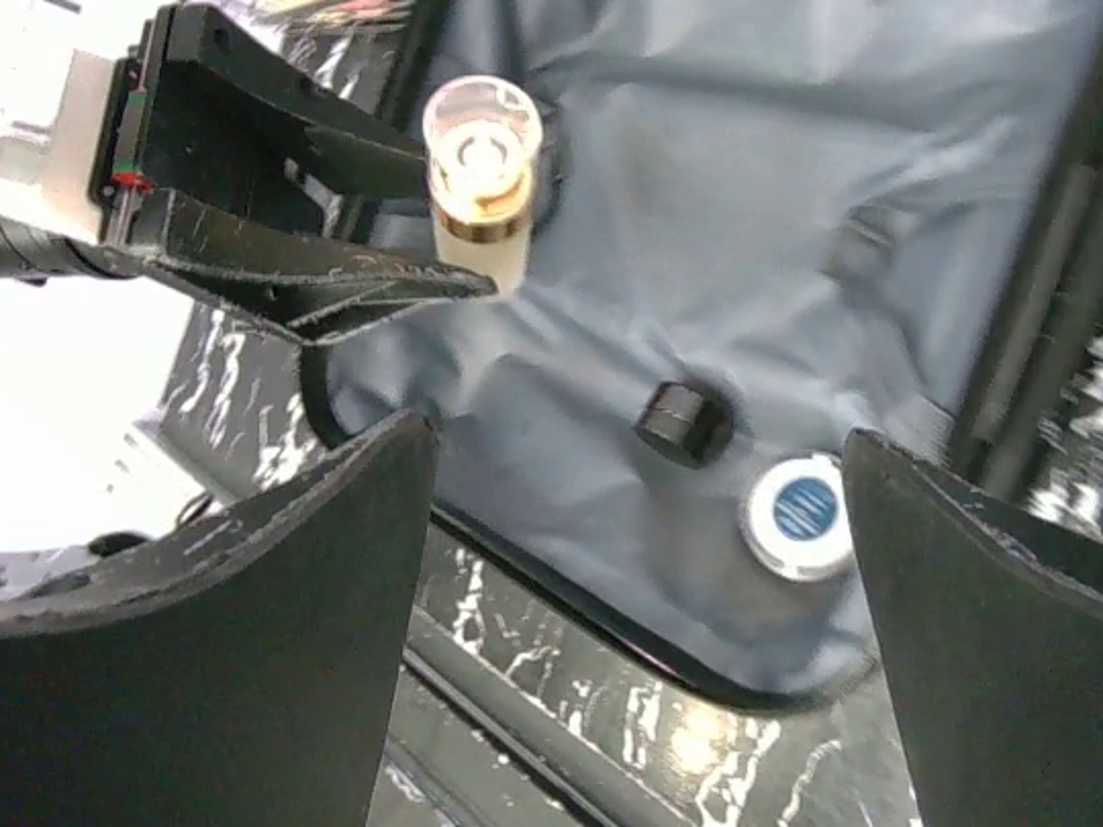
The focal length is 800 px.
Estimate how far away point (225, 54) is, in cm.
25.9
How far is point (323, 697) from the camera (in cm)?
10.0
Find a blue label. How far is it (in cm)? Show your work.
Pixel: (805, 509)
Edge pixels: (806, 478), (806, 540)
Size in the image = 540 - 478 = 62 px
Physical size: about 3.0 cm
Depth = focal length * physical size / size in the image = 800 * 3.0 / 62 = 38.7 cm
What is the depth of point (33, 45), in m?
0.197
